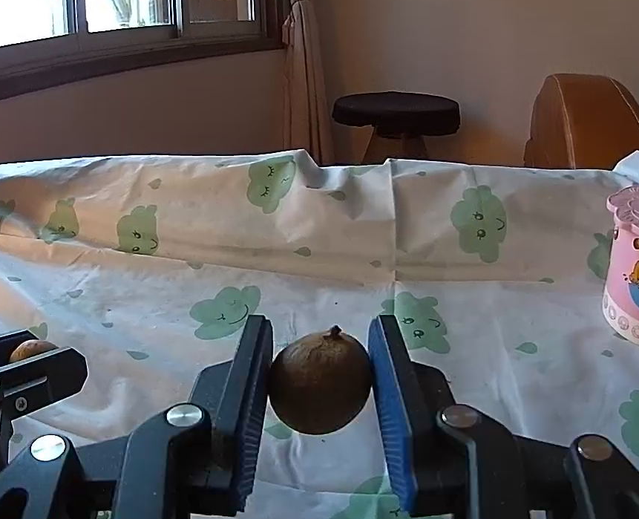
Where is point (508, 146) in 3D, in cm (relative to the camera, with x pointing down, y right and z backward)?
(-57.6, 100.2, -220.6)

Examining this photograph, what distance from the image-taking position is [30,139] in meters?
1.152

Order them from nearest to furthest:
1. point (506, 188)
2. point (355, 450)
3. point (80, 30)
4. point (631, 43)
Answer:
point (355, 450), point (506, 188), point (80, 30), point (631, 43)

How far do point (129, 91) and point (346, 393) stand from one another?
1.636m

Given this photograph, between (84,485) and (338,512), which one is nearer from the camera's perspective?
(84,485)

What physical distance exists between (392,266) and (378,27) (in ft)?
7.508

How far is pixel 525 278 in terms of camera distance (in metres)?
0.319

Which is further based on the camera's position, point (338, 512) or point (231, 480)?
point (338, 512)

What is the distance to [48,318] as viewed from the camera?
0.901 feet

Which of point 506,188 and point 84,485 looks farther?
point 506,188

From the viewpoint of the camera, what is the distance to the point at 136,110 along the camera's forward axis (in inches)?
59.24

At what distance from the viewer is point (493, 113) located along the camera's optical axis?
2.168 meters

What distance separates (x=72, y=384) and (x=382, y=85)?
2.475 m

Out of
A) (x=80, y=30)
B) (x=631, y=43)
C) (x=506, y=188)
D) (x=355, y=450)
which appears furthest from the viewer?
(x=631, y=43)

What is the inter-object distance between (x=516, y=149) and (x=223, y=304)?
2.260m

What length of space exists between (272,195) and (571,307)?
0.251 m

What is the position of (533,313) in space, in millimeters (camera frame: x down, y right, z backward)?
(40, 145, -286)

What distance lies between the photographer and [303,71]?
2.190 meters

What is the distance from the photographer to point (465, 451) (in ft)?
0.239

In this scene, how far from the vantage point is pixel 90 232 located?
0.385 m

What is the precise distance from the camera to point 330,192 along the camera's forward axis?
36.3 cm

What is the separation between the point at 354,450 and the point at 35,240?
0.348 m

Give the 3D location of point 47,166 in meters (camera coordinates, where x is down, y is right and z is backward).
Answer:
(-0.094, -0.296, -0.425)
